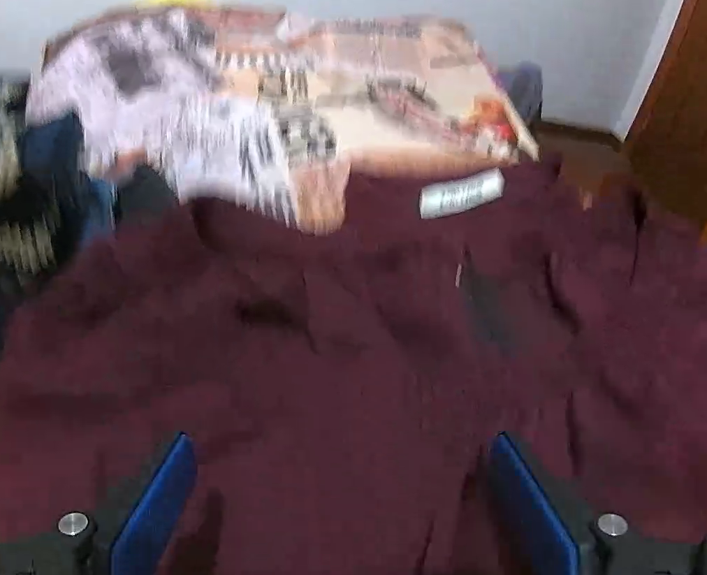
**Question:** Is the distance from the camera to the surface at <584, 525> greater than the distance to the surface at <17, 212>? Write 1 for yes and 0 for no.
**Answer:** 0

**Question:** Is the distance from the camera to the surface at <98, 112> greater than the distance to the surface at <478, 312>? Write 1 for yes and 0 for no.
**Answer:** 1

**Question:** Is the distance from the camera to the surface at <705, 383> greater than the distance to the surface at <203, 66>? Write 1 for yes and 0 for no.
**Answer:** 0

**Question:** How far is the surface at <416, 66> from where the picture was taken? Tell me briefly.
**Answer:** Its depth is about 64.0 cm.

